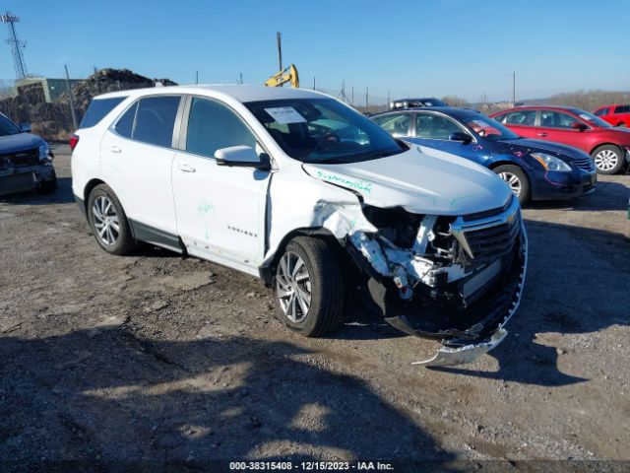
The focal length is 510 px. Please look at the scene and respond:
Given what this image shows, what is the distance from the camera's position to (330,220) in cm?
356

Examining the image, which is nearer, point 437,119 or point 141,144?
point 141,144

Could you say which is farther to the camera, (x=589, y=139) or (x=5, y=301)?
(x=589, y=139)

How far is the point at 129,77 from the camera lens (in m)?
32.9

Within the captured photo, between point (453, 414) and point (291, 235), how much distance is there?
167 cm

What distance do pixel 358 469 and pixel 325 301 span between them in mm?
1272

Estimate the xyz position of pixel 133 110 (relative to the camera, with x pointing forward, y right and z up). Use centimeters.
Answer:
(535, -190, 131)

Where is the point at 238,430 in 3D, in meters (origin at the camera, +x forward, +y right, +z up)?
(2.88, -0.43, -1.09)

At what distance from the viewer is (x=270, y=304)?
450 cm

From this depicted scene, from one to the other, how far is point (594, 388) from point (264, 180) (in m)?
2.68

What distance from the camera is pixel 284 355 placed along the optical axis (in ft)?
12.0

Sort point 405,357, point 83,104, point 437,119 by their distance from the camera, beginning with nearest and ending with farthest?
point 405,357
point 437,119
point 83,104

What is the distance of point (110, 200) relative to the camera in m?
5.50

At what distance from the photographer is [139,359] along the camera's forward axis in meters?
3.65

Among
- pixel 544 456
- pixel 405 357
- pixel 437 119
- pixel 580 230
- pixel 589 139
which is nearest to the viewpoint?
pixel 544 456

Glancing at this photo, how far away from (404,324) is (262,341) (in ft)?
3.80

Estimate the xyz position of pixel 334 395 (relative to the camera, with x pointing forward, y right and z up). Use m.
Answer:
(3.19, 0.12, -0.99)

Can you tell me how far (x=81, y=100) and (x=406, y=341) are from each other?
101ft

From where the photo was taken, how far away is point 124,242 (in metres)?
5.57

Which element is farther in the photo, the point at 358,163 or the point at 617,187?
the point at 617,187

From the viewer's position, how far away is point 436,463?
2.62 meters

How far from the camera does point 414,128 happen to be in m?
8.58

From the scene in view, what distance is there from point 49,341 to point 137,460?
171cm
